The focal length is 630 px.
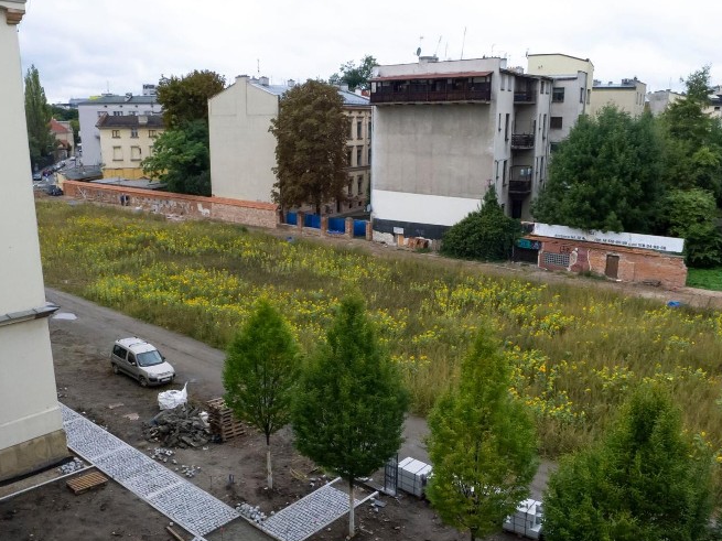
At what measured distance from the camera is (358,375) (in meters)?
11.5

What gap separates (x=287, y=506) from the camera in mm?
13368

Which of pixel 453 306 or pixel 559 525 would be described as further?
pixel 453 306

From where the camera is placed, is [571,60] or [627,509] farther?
[571,60]

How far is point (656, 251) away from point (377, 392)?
26017 mm

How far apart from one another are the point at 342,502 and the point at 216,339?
11.4 metres

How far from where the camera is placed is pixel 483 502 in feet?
32.6

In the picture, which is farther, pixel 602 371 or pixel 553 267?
pixel 553 267

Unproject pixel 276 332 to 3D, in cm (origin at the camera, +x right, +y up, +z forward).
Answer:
(-185, -134, 1360)

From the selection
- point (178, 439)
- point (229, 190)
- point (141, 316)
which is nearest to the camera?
point (178, 439)

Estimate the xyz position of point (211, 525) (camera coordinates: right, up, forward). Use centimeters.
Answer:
(-304, -516, 1254)

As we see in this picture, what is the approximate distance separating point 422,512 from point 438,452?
3.83 meters

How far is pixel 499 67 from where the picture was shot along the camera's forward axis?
38.8 metres

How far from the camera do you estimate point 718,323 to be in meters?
24.6

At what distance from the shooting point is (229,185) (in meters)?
51.5

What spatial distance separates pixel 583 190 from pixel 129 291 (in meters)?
23.8

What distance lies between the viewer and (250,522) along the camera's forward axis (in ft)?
41.7

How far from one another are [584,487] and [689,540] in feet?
4.44

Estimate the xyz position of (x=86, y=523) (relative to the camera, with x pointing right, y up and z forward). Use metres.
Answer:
(-5.60, -5.17, 12.52)

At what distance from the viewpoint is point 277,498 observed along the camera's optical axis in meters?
13.7

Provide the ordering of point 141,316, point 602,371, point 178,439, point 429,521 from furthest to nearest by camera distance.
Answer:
point 141,316
point 602,371
point 178,439
point 429,521

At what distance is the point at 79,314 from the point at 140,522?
16768 millimetres

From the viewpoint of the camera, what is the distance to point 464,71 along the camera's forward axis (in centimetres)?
3944
